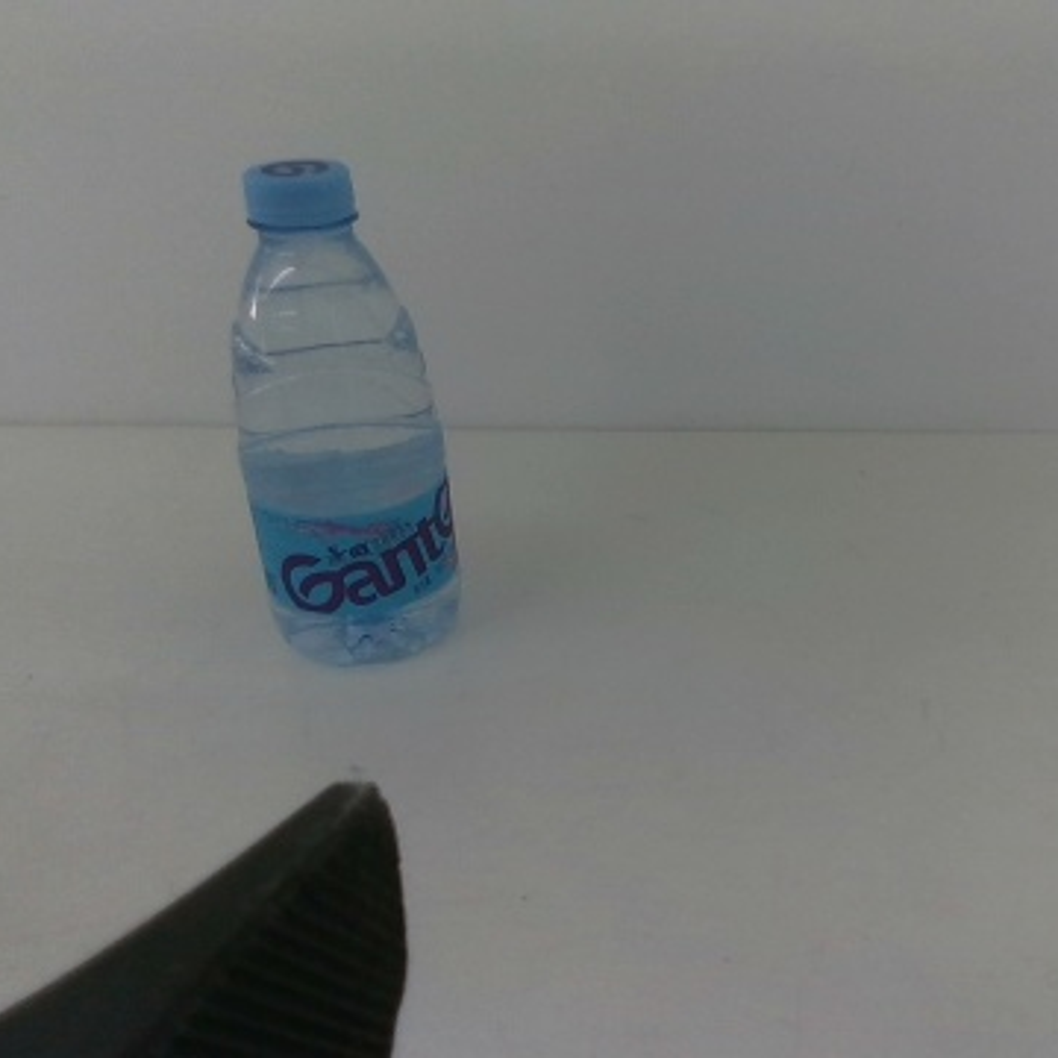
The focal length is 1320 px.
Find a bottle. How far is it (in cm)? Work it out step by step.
Pixel: (336, 412)
Opposite edges: (306, 161), (367, 660)
Size in pixels = √((367 − 306)² + (660 − 161)²) = 503 px
Physical size ≈ 16.5 cm
Depth = focal length × physical size / size in pixels = 1320 × 16.5 / 503 = 43.3 cm
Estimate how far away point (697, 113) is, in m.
0.57
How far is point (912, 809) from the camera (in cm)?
39.5
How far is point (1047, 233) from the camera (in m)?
0.60
